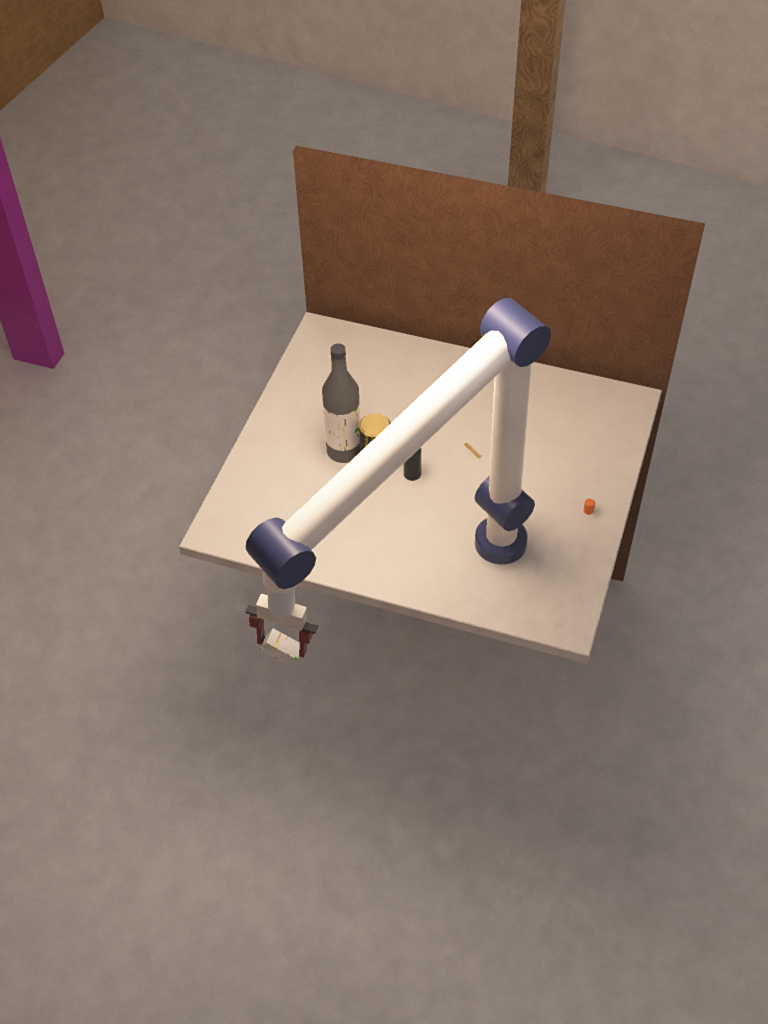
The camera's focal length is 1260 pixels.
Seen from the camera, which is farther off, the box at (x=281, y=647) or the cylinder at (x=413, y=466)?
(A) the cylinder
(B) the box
A

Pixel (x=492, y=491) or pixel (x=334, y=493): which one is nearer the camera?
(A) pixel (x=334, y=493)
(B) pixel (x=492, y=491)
A

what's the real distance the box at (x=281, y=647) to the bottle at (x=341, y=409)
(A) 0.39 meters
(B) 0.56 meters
B

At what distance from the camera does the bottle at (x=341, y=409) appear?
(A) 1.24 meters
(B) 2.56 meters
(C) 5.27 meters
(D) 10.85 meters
B

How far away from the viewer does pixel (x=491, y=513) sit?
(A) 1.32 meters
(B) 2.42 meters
B

